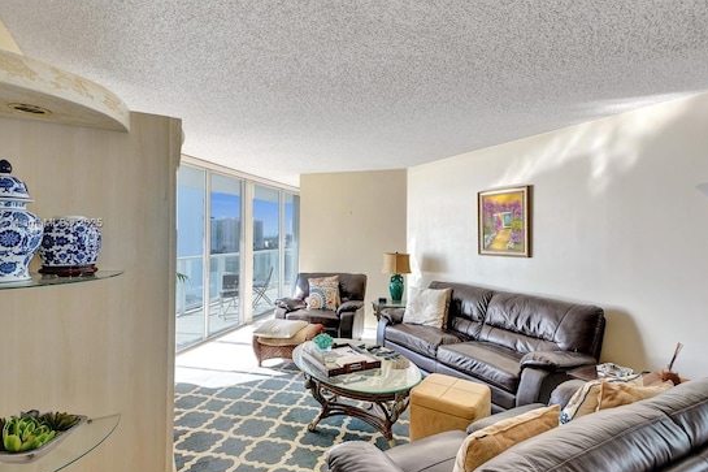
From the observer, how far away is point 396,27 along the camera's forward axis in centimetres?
175

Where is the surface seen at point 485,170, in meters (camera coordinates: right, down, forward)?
(1.57, -0.79, 4.42)

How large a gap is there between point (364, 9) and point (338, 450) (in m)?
1.91

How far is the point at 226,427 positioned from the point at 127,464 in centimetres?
165

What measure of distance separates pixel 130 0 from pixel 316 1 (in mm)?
781

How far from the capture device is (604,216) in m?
3.23

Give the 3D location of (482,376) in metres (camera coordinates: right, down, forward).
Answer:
(1.07, 1.16, 3.11)

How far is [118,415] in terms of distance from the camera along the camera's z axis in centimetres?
134

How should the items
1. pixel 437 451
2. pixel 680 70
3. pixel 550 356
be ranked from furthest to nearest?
pixel 550 356
pixel 680 70
pixel 437 451

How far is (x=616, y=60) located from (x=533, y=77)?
0.43 m

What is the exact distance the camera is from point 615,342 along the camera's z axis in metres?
3.13

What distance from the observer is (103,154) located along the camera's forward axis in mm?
1274

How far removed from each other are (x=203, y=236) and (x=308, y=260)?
1.81 metres

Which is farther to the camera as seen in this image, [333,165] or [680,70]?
[333,165]

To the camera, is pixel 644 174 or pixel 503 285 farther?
pixel 503 285

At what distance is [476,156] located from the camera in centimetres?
454

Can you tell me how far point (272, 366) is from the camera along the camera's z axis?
14.0 ft

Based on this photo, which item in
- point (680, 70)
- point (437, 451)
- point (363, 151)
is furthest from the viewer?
point (363, 151)

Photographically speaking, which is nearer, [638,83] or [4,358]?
[4,358]

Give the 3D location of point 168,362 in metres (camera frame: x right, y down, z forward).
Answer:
(-0.70, 0.47, 1.41)

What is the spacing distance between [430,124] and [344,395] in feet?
7.93

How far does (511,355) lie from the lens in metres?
3.26

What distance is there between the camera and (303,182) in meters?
6.26
